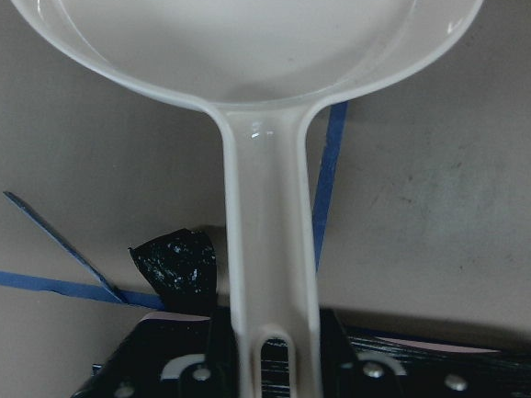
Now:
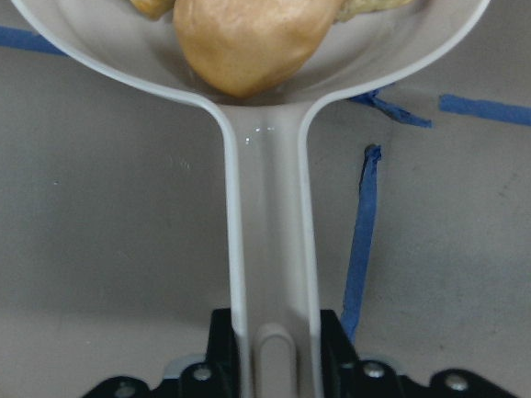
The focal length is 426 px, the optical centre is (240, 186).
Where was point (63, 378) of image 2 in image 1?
[95, 194]
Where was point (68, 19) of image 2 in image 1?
out of view
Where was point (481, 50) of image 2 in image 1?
out of view
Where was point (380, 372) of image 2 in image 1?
on the gripper
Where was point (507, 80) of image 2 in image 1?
out of view
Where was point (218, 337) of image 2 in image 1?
on the gripper
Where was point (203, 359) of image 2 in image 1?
on the gripper
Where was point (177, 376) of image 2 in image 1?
on the gripper
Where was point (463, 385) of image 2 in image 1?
on the gripper
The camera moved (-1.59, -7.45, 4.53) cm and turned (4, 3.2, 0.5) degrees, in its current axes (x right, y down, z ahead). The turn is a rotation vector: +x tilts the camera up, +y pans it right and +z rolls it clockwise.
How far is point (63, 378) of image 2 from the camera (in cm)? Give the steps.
Match in image 1: (95, 194)
Lens distortion: small
With the camera's turn undone = (95, 194) rotated by (-4, -3.2, -0.5) degrees = (67, 226)
Shift in y = 226 - 378 = -152 px
Pixels from centre = 226 - 186 = 40 px
Depth = (focal length * move down - pixels from centre * move ahead) / shift = (426 * (-7.45) - 40 * 4.53) / (-152) = (-3173.7 - 181.2) / (-152) = -3354.9 / (-152) = 22.1 cm
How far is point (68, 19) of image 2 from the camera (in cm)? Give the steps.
Match in image 1: out of view, so can't triangulate
Depth by eye ≈ 19.1 cm
